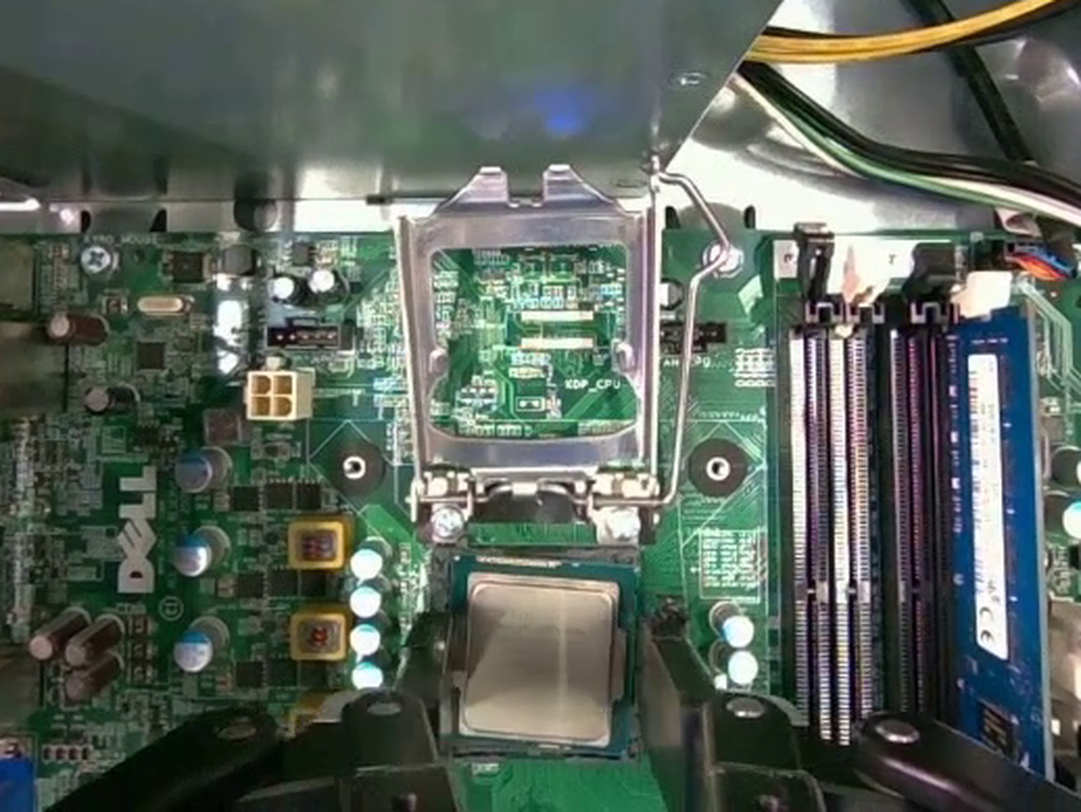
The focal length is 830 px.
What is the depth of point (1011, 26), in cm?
13.8
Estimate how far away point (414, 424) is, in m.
0.161
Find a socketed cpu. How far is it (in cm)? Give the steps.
Pixel: (543, 656)
Endpoints: (537, 754), (543, 558)
Size in pixels = sqrt((543 - 537)**2 + (754 - 558)**2) = 196 px
True size ~ 3.9 cm
Distance from the camera = focal length * true size / size in pixels = 830 * 3.9 / 196 = 16.5 cm
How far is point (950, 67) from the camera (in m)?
0.184
